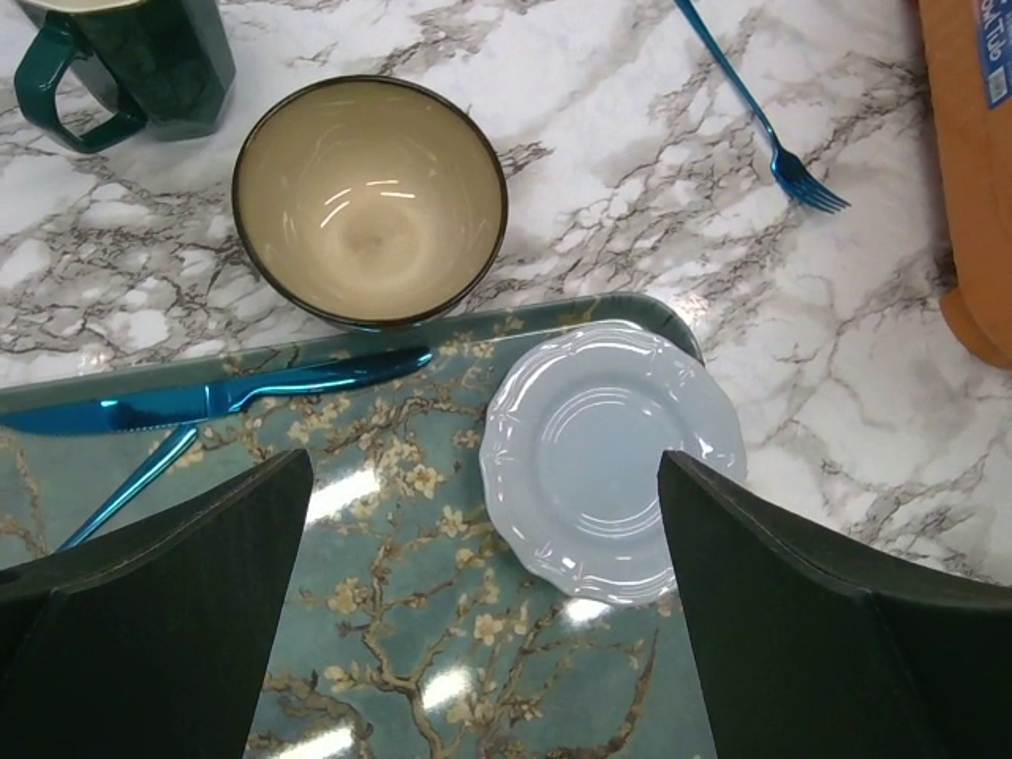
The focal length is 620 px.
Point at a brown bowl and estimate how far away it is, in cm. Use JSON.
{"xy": [370, 201], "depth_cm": 34.5}
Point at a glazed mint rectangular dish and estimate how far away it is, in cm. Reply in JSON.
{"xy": [419, 647], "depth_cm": 31.4}
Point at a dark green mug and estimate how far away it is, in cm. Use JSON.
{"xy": [152, 59], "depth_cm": 27.7}
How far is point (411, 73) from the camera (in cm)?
38.4
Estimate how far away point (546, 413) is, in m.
0.34
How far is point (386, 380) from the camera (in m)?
0.34
